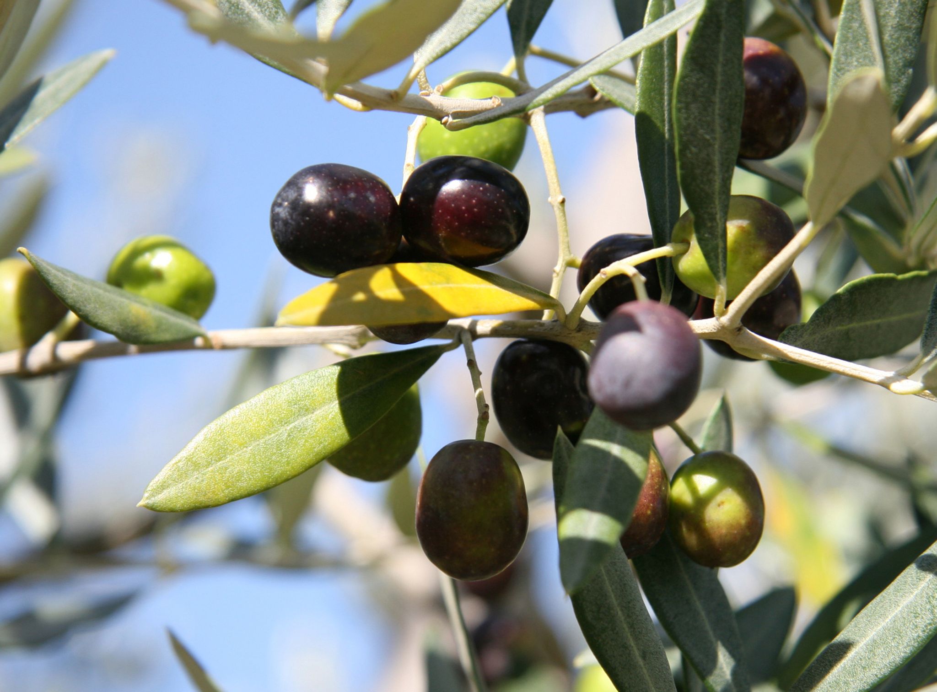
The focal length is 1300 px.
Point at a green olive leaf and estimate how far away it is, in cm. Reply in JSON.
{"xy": [286, 429], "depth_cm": 19.4}
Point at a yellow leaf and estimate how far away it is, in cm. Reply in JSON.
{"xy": [411, 295], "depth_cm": 17.1}
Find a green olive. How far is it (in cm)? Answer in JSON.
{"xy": [479, 135], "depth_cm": 23.6}
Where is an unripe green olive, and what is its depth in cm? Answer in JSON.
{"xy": [741, 245], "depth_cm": 19.6}
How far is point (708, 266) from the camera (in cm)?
18.9
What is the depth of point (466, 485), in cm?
19.2
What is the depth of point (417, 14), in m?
0.157
